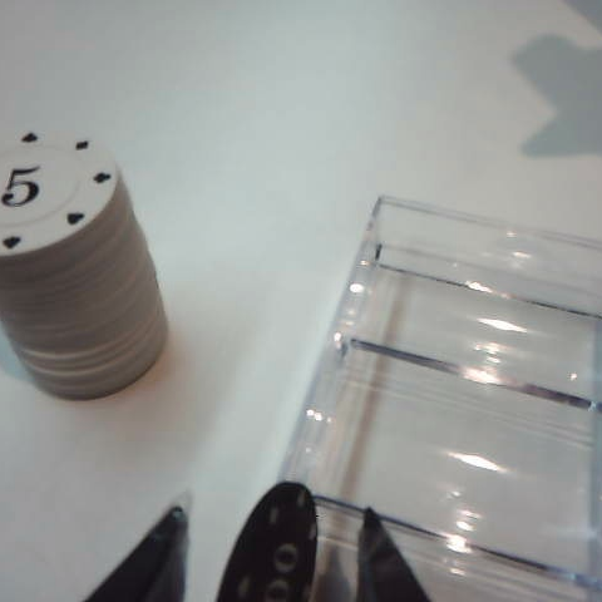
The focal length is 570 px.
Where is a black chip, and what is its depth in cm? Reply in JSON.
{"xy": [275, 557], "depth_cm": 9.7}
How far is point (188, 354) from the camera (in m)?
0.158
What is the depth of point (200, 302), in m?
0.169
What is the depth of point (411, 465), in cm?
14.1
